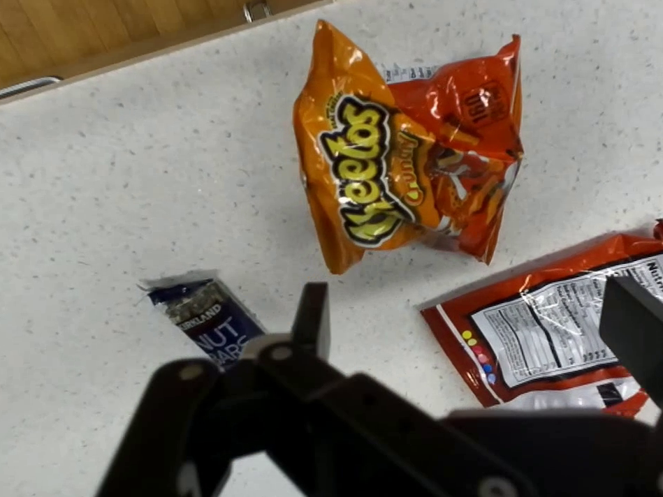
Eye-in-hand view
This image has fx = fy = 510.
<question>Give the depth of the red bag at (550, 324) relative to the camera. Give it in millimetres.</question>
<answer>279 mm</answer>
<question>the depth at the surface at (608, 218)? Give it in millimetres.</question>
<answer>274 mm</answer>
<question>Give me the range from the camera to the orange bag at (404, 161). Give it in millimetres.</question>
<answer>212 mm</answer>
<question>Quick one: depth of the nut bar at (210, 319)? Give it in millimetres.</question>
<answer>295 mm</answer>
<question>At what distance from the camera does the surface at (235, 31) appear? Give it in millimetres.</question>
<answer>235 mm</answer>
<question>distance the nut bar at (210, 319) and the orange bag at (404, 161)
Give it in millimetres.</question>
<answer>150 mm</answer>
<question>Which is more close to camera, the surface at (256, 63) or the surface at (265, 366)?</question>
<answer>The surface at (265, 366)</answer>
